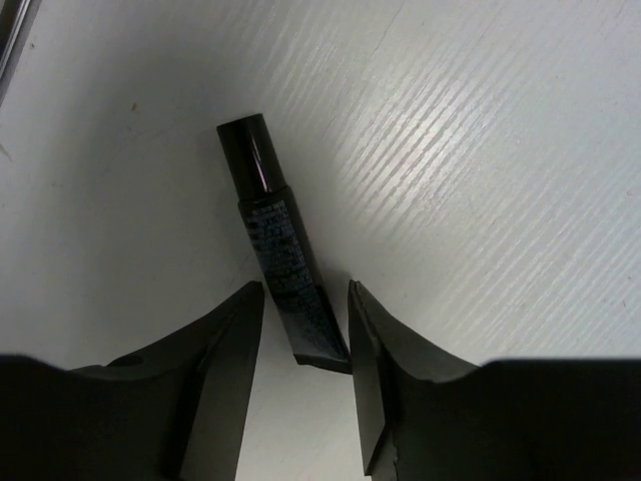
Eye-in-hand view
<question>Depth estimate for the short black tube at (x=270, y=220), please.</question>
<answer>12.3 cm</answer>
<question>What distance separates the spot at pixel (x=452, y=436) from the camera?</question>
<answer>4.4 cm</answer>
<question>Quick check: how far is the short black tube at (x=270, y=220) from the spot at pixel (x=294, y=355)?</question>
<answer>5.8 cm</answer>
